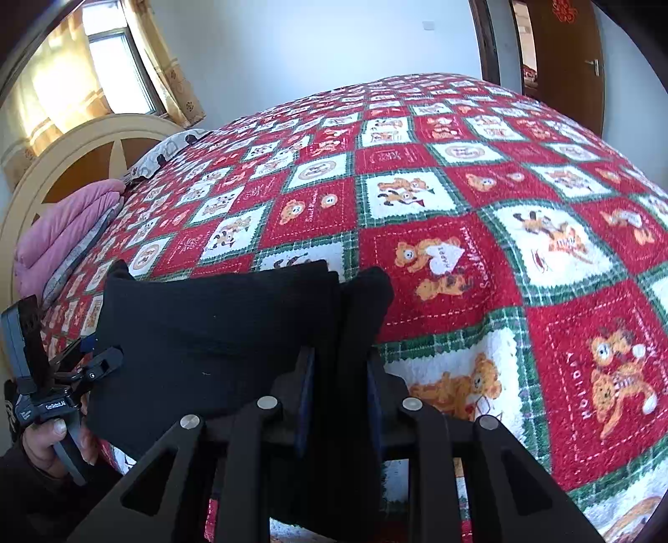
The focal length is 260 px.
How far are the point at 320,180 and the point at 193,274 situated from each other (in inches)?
7.14

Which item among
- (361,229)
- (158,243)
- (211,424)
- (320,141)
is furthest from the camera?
(320,141)

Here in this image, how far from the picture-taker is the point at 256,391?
0.416 feet

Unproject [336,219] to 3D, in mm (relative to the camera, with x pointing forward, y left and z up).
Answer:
(218, 1, 59)

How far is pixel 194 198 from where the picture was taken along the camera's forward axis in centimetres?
41.3

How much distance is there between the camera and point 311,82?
167.1cm

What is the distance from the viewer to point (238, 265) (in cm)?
22.6

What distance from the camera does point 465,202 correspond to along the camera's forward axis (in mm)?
182

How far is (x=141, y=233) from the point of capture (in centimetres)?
38.6

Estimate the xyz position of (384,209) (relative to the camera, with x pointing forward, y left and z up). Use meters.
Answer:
(0.207, -0.040, 0.065)

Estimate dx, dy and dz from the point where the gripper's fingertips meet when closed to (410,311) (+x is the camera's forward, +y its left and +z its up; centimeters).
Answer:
(0.9, -4.0, 2.3)

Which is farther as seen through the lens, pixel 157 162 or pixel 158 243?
pixel 157 162

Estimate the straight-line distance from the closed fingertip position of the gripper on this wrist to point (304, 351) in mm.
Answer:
30

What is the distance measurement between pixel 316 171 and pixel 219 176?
27.9cm

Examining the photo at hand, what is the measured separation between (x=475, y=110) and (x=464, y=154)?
0.950 feet

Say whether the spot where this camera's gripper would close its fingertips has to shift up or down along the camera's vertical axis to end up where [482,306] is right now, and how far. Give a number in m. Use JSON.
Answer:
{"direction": "up", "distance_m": 0.026}

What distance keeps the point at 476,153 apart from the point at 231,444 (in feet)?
1.15

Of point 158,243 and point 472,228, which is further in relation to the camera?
point 158,243

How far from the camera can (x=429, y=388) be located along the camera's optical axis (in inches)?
4.26

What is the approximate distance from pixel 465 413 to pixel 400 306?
70 millimetres

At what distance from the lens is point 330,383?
4.33 inches

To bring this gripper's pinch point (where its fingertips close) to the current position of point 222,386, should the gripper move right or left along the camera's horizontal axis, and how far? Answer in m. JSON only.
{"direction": "left", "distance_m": 0.068}

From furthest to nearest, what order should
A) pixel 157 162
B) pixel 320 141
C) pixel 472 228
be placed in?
1. pixel 157 162
2. pixel 320 141
3. pixel 472 228

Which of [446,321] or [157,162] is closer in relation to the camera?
[446,321]

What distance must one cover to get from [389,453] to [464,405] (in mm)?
52

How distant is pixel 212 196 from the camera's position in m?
0.39

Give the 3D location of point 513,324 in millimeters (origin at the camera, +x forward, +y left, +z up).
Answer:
(101, -85, -18)
